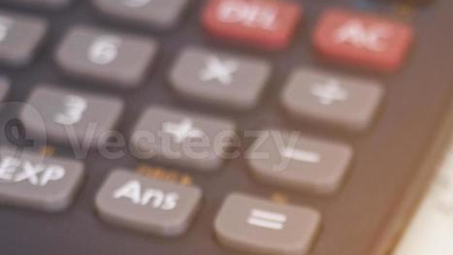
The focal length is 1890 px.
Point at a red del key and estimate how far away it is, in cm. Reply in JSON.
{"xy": [250, 18], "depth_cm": 22.2}
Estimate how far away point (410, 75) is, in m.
0.221
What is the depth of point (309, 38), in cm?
22.3
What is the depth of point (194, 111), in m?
0.217
